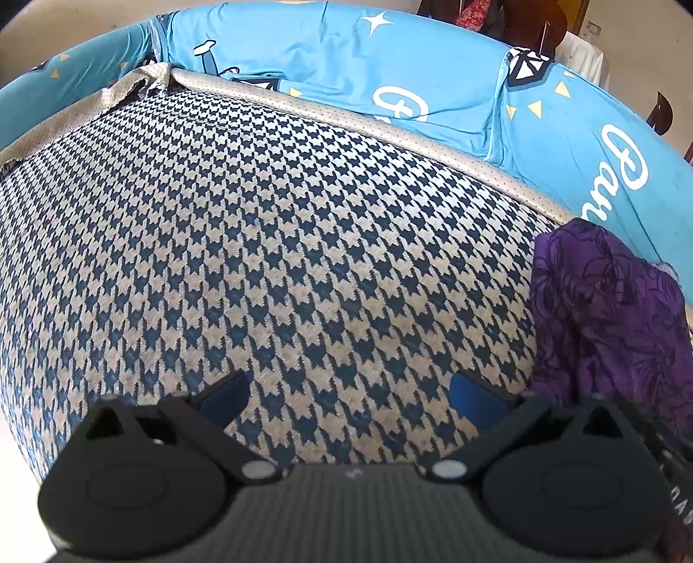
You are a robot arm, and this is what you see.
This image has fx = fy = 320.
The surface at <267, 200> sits 28.1 cm from the camera.
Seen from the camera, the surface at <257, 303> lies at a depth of 22.1 cm.
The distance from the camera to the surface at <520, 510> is 4.2 cm.
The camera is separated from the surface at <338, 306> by 22.5 cm.
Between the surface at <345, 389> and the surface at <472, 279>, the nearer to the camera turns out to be the surface at <345, 389>.
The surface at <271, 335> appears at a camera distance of 20.8 cm.
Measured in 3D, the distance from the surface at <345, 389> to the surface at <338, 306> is 6.0 cm.
